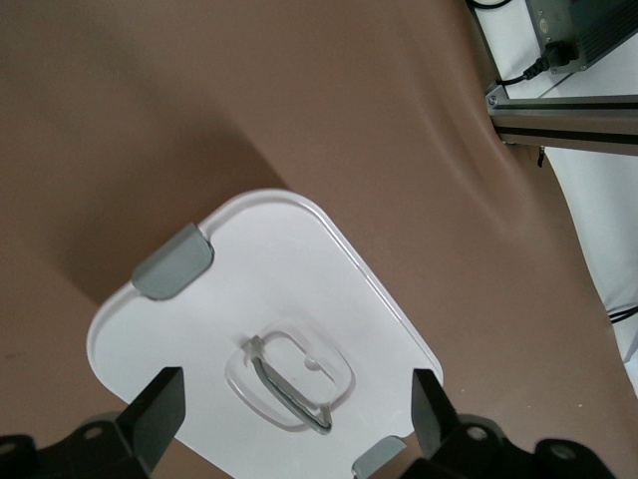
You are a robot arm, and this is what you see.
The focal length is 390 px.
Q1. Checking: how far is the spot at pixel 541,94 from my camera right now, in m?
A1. 0.518 m

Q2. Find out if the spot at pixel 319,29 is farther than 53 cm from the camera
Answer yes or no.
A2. No

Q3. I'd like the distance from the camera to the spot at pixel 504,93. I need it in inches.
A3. 19.7 in

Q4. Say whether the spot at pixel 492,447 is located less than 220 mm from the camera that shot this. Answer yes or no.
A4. Yes

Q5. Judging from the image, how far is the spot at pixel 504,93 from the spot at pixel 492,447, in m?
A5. 0.510 m

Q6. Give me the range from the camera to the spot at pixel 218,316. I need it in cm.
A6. 32.4 cm

